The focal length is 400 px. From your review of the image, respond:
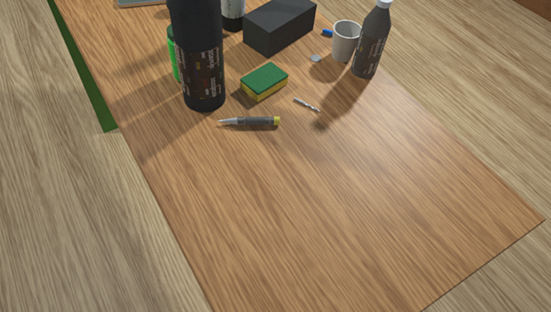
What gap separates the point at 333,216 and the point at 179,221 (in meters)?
0.266

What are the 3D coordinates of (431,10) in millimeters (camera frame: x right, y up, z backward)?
(992, 926, -2573)

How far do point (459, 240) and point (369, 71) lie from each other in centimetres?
41.0

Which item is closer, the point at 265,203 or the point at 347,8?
the point at 265,203

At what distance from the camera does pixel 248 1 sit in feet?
3.535

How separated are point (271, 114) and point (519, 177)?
149.5cm

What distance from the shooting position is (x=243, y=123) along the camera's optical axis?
808 mm

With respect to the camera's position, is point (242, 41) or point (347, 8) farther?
point (347, 8)

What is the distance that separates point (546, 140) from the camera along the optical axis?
77.53 inches

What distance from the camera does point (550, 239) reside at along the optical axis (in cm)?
164.3

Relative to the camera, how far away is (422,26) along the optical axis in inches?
97.08

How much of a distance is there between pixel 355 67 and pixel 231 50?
0.960ft

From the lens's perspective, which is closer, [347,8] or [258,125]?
[258,125]

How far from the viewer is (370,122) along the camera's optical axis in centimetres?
84.5

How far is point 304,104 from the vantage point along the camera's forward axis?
0.859m

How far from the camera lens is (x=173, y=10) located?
2.149 ft

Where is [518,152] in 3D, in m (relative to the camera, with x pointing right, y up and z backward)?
(1.152, 0.017, -1.911)
